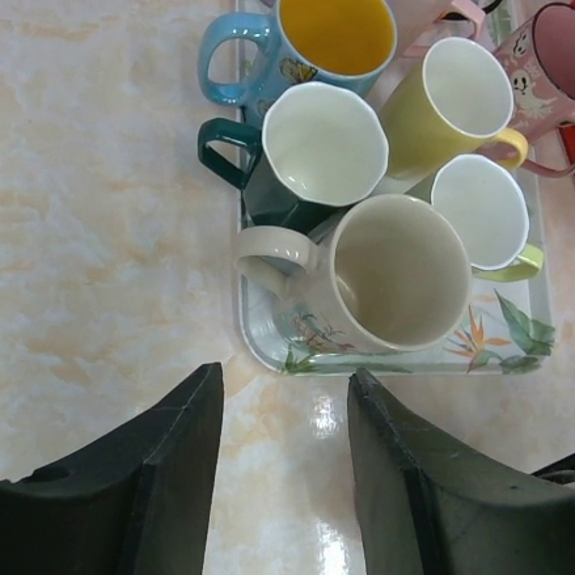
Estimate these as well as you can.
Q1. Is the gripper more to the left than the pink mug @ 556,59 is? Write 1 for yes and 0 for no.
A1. 1

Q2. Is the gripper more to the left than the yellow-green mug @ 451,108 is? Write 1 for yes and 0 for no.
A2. 1

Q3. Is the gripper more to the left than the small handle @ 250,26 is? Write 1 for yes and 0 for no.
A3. 0

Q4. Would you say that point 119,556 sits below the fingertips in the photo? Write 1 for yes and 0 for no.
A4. 1

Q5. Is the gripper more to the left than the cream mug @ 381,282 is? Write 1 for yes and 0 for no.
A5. 1

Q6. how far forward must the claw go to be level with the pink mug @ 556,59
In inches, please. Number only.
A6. 12.7

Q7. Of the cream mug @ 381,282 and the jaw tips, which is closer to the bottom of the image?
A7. the jaw tips

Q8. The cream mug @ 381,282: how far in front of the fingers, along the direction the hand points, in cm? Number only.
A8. 17.9

